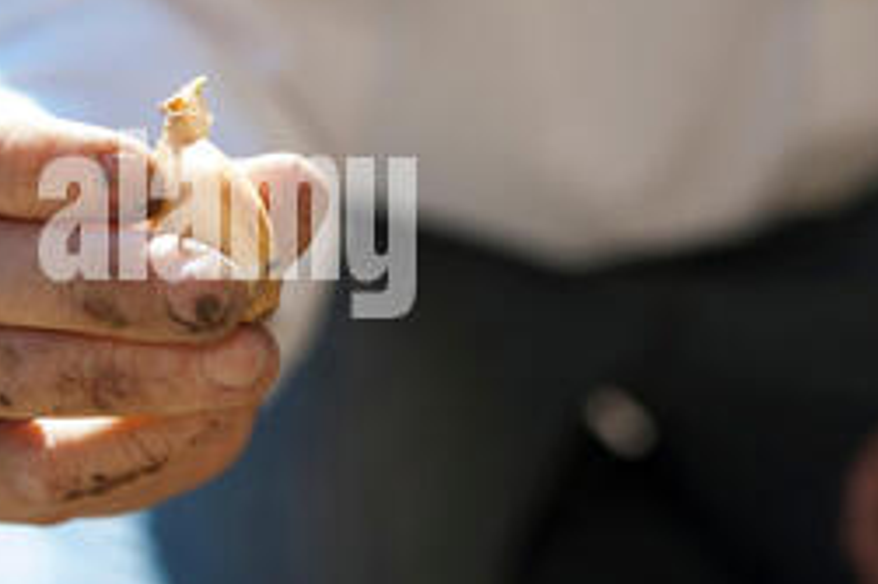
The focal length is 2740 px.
Before I do anything, I need to know how wide the garlic clove is.
(A) 0.040 m
(B) 0.020 m
B
How big is the garlic clove along its longest side?
(A) 0.077 m
(B) 0.043 m
B
Please report the distance between the lens and the garlic clove.
(A) 1.088 m
(B) 0.501 m
B
